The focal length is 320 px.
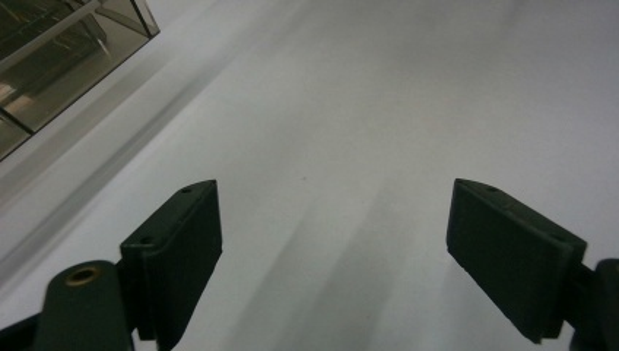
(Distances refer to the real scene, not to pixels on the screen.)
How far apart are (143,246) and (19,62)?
113mm

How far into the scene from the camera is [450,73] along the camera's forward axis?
18.8cm

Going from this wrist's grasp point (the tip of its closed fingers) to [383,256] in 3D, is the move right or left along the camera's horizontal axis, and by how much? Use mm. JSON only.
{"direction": "right", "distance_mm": 21}

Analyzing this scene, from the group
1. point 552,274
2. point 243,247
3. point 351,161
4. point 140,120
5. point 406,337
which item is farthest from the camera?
point 140,120

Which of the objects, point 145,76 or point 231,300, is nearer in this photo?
point 231,300

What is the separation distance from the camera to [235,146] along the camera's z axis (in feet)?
0.550

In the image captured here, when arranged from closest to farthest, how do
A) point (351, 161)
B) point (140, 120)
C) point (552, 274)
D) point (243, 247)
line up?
point (552, 274) → point (243, 247) → point (351, 161) → point (140, 120)

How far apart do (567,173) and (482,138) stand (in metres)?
0.040

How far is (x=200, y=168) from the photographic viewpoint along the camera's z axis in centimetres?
16.2

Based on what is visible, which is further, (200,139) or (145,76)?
(145,76)

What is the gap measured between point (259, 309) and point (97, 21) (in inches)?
5.57

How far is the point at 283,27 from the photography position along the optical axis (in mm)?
221

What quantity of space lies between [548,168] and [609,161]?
0.097 ft

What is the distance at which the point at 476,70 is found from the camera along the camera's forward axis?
18.8 cm

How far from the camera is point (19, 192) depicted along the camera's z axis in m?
0.161

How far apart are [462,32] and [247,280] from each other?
0.202 meters

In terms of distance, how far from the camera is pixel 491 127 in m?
0.165

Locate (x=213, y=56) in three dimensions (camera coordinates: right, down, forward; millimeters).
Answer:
(-63, -79, 208)

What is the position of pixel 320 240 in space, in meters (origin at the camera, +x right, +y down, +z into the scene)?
(0.005, 0.028, 0.138)

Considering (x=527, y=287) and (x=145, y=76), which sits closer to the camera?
(x=527, y=287)

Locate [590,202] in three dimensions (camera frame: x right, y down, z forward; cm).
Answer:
(12.5, 1.2, 14.0)

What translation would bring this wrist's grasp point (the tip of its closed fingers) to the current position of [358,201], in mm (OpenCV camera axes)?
(13, 4, 34)

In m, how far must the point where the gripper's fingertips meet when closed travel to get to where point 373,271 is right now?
0.039

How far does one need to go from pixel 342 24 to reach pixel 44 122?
0.593 ft

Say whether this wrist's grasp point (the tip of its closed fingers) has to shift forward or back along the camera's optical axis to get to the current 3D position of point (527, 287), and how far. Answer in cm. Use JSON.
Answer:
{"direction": "back", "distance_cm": 4.8}

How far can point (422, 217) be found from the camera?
0.141m

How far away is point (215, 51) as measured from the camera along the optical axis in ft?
0.691
